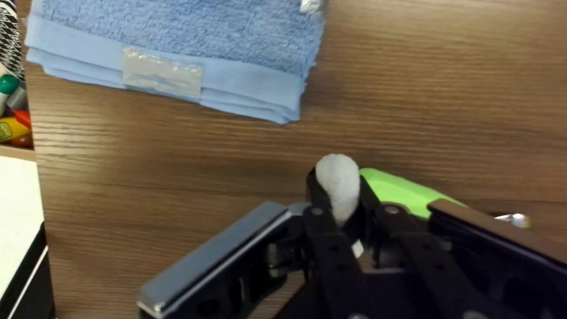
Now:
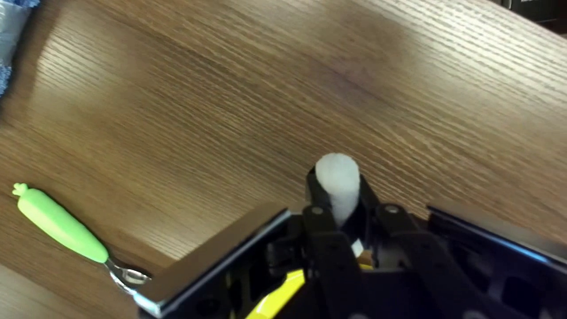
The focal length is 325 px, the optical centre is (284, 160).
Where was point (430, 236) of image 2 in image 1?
on the gripper
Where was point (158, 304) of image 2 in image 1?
on the gripper
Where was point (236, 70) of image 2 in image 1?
out of view
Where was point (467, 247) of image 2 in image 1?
on the gripper
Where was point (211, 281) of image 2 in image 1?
on the gripper
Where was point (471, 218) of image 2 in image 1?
on the gripper
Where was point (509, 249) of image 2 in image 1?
on the gripper
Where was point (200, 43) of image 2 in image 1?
out of view
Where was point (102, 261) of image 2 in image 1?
hidden
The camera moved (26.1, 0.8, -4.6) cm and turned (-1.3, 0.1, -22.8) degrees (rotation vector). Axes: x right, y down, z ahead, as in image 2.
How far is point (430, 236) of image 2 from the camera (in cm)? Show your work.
In image 1: it moves with the camera, so can't triangulate
Depth ≈ 10.6 cm
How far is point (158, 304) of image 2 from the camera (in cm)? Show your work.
In image 1: it moves with the camera, so can't triangulate
Depth ≈ 8.0 cm
